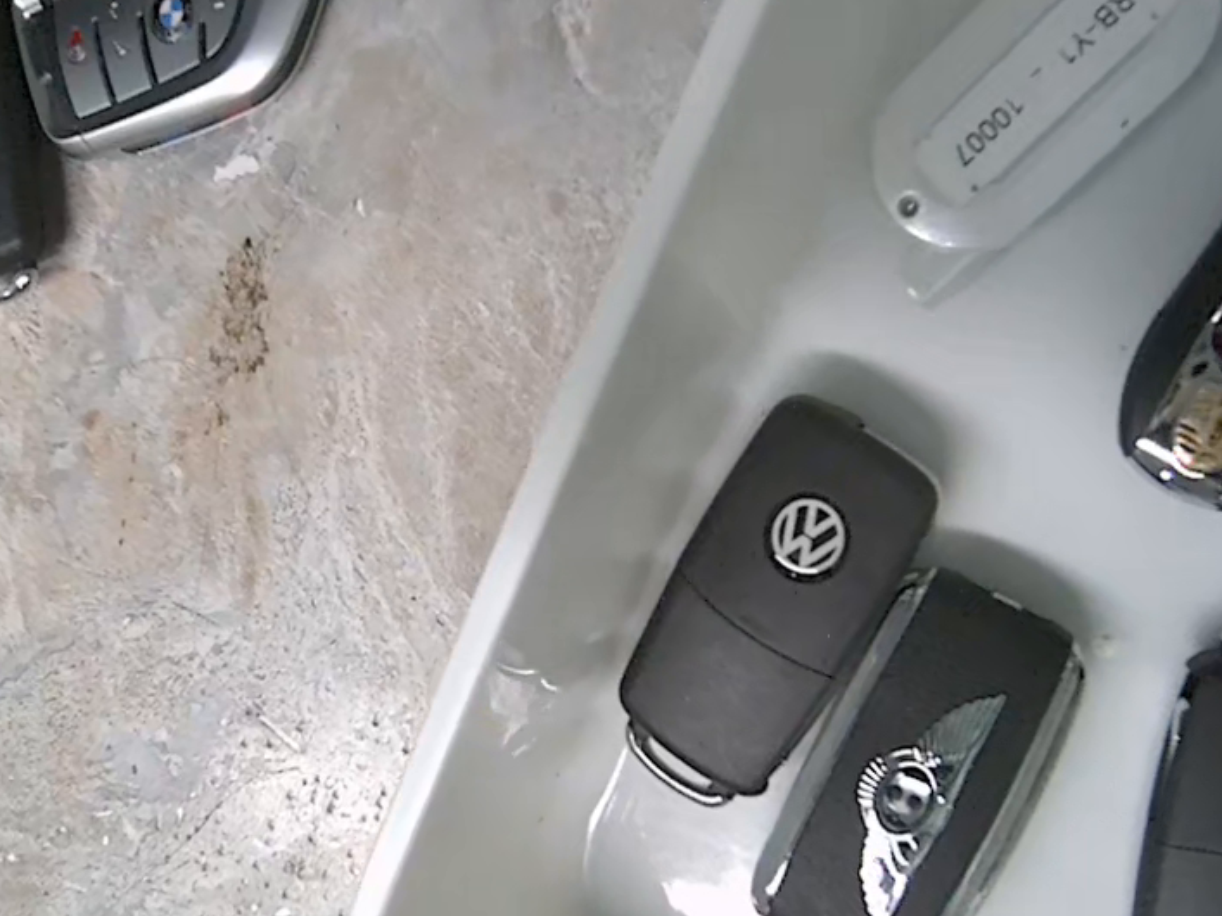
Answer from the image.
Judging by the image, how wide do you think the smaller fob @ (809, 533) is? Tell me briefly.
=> 3.3 centimetres
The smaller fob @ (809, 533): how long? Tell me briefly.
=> Approximately 6.8 centimetres.
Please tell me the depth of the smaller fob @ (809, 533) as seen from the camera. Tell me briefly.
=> I'd estimate 19.9 centimetres.
